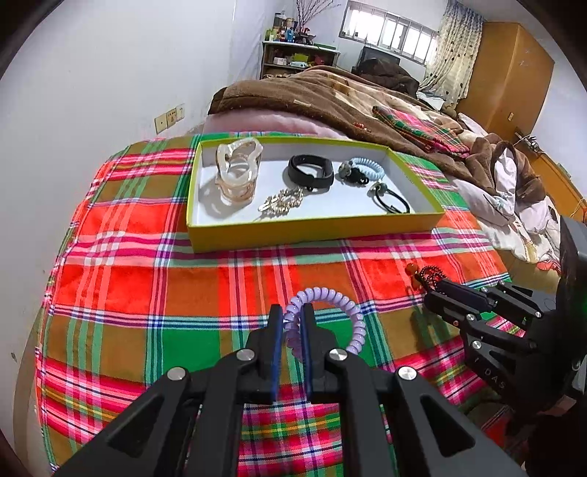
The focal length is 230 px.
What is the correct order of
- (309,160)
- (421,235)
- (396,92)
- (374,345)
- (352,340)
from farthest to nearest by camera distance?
(396,92)
(309,160)
(421,235)
(374,345)
(352,340)

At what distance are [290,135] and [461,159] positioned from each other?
2.506 feet

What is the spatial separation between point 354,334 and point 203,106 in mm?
1572

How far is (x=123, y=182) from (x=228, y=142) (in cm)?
14.8

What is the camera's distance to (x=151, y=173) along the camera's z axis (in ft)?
0.782

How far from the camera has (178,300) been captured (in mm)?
155

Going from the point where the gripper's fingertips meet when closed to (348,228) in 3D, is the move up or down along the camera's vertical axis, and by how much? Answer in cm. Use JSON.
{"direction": "up", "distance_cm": 5.7}

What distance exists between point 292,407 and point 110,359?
13.7cm

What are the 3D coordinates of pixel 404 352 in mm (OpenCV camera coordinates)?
(92, 81, 152)

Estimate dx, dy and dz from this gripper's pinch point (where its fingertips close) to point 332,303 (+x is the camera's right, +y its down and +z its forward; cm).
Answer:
(2.7, -0.3, 0.9)

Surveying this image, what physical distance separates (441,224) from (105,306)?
0.391 metres

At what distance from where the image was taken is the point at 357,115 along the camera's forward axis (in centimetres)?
56.4

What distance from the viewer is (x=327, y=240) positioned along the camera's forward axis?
0.695 feet

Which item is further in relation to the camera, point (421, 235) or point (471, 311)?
point (421, 235)

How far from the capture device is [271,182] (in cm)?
25.1

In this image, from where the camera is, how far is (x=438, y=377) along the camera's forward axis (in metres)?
0.140

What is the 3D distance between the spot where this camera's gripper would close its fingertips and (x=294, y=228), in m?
0.076

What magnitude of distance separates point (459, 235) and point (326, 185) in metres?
0.207

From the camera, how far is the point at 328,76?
84.0 cm

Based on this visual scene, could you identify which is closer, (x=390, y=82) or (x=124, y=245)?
(x=124, y=245)

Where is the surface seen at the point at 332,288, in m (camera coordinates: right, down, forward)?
(0.035, 0.029, 0.182)

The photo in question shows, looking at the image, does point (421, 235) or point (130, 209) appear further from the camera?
point (421, 235)

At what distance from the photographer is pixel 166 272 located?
0.542 feet

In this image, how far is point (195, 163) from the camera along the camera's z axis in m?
0.213

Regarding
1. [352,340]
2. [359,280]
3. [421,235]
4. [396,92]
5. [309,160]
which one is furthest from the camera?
[396,92]

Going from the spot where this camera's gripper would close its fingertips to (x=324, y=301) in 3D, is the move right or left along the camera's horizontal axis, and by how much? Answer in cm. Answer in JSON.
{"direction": "right", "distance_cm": 2.2}

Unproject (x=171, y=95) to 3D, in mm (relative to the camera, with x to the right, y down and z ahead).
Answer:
(-625, -827, 849)
